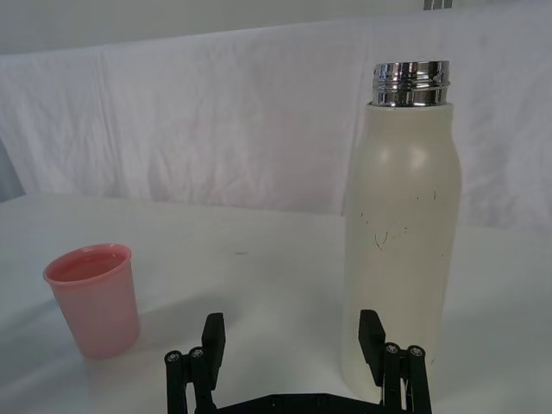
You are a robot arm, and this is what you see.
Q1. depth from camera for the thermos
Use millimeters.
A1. It's 197 millimetres away.

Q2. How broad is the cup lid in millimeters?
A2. About 23 millimetres, judging by the image.

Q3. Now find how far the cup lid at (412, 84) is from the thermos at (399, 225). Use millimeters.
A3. About 79 millimetres apart.

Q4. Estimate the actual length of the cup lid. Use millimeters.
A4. It's about 41 millimetres long.

